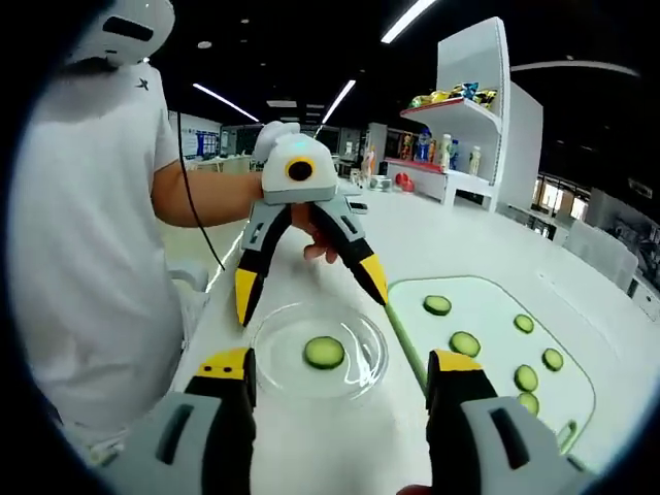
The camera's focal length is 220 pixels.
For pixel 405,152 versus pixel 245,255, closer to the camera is pixel 245,255.
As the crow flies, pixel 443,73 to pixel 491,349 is 1.801 m.
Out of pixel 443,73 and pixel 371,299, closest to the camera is pixel 371,299.
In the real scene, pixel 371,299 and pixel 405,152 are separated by 1.314 m, point to point.
